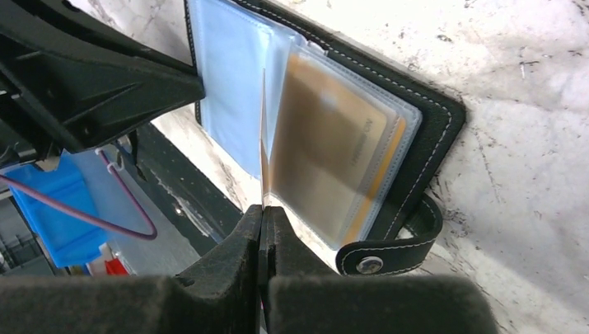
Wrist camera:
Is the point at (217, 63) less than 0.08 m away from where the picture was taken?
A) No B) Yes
A) No

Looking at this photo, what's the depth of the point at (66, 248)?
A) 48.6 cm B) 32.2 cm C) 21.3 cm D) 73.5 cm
D) 73.5 cm

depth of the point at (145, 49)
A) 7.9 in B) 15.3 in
A) 7.9 in

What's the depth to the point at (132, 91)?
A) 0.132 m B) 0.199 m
B) 0.199 m

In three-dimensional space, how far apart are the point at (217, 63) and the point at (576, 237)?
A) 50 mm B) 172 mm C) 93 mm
B) 172 mm

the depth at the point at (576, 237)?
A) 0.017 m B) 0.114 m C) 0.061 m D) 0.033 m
B) 0.114 m

